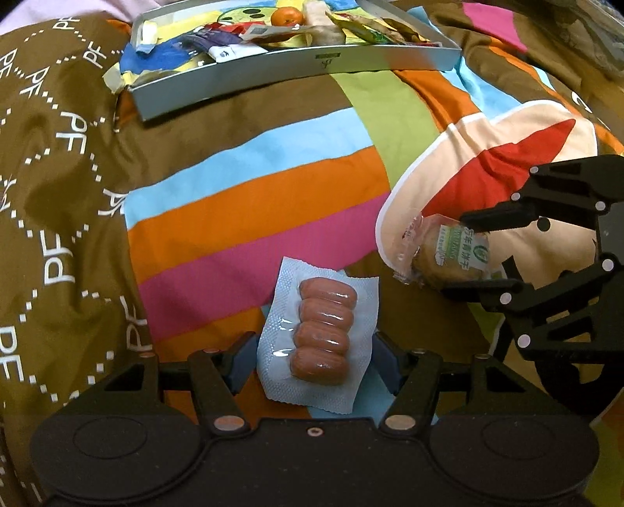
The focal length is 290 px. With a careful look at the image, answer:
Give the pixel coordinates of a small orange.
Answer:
(286, 16)

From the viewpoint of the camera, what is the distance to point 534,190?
14.5 centimetres

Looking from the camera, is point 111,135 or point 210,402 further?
point 111,135

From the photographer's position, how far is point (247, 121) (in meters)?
0.211

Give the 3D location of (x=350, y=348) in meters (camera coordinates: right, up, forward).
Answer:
(0.019, -0.043, 0.157)

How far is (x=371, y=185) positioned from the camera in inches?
8.47

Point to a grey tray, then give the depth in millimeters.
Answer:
(297,73), 214 millimeters

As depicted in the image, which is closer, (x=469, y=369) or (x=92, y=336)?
(x=469, y=369)

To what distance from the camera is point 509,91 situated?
0.245 metres

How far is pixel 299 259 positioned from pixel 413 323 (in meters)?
0.084

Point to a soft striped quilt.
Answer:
(253, 202)

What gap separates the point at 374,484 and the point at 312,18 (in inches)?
13.41

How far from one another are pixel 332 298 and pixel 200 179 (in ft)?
0.410

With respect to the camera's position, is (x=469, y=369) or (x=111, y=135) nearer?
(x=469, y=369)

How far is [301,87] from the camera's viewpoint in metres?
0.219

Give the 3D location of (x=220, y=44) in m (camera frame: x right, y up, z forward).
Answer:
(-0.082, 0.192, 0.185)

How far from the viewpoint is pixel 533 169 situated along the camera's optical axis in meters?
0.151

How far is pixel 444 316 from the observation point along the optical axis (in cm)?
17.9

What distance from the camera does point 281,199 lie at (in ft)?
0.628

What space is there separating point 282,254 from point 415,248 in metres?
0.088
